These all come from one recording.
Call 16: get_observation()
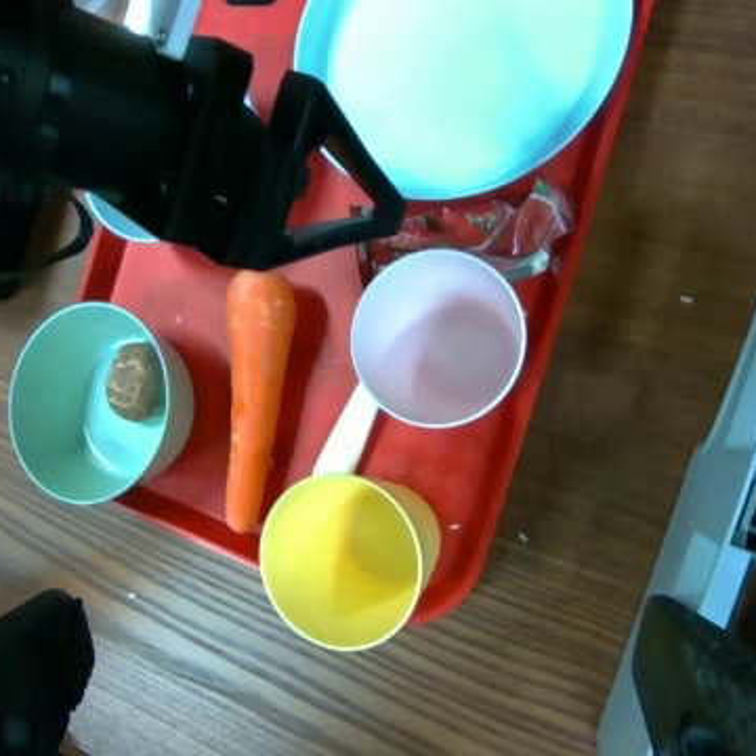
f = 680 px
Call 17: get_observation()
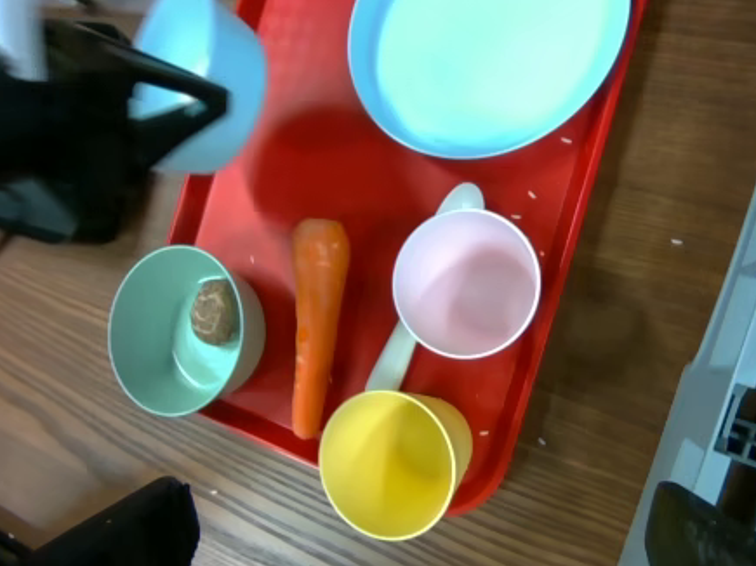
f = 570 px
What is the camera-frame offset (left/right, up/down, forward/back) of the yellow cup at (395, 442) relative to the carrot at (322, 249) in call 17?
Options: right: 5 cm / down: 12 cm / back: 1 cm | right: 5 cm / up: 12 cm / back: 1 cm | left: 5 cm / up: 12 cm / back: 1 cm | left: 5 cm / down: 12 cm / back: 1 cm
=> right: 5 cm / down: 12 cm / back: 1 cm
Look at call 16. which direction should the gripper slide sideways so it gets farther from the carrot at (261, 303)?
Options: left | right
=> right
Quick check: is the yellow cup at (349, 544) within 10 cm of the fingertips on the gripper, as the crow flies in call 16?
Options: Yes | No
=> No
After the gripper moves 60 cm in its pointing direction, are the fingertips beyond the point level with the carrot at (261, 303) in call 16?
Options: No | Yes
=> Yes
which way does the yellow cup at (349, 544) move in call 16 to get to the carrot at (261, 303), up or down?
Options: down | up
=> up
